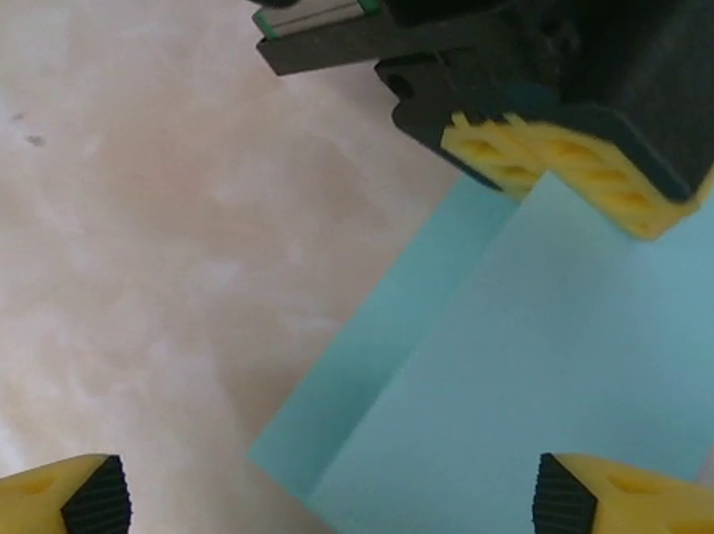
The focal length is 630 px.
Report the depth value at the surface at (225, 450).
Around 16.4cm
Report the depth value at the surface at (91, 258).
Around 17.4cm
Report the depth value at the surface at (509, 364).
Around 13.4cm
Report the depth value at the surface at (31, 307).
Around 16.9cm
